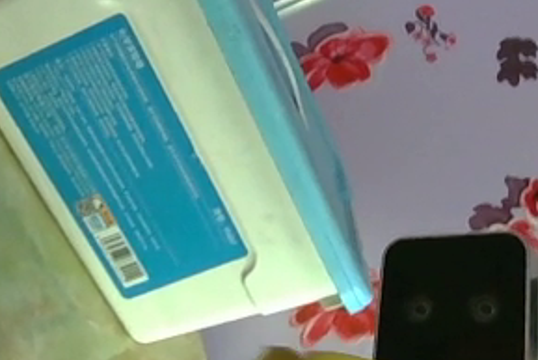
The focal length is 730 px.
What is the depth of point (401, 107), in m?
0.794
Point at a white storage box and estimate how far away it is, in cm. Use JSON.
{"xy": [127, 56], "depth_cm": 45.0}
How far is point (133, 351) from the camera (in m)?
0.552
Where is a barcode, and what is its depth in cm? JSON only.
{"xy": [110, 241], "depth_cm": 50.8}
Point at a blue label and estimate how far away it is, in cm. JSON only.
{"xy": [90, 107], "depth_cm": 46.7}
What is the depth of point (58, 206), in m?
0.499
